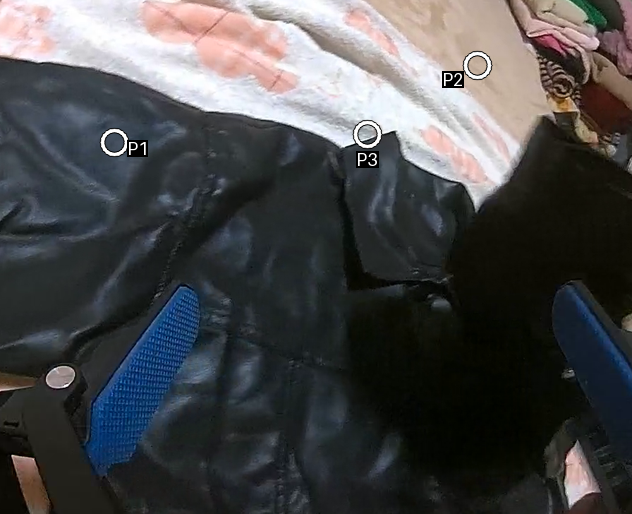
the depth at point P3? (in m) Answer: 0.407 meters
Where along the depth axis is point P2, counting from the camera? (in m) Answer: 0.785 meters
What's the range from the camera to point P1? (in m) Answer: 0.219 meters
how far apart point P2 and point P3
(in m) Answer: 0.538 meters
